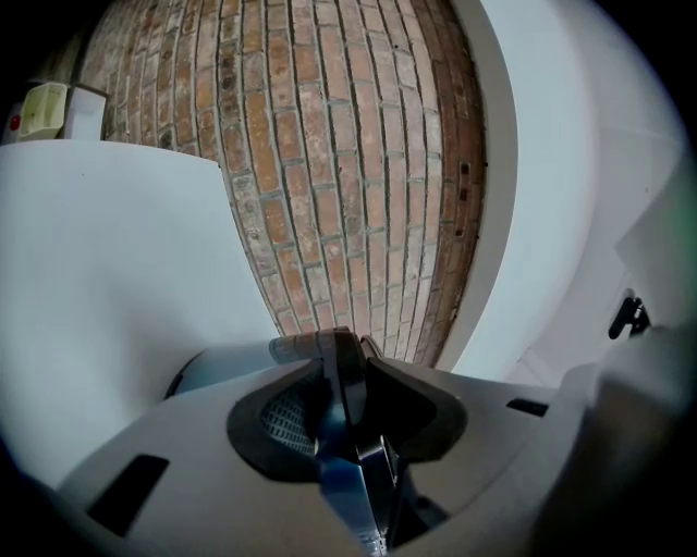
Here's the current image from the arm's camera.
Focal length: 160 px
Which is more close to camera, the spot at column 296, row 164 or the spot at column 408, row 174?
spot at column 296, row 164
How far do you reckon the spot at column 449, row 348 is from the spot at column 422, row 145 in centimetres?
78.5
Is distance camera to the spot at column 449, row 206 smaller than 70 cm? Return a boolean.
True
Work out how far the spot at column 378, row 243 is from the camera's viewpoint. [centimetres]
41.9
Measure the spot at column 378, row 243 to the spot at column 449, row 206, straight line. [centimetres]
24.3
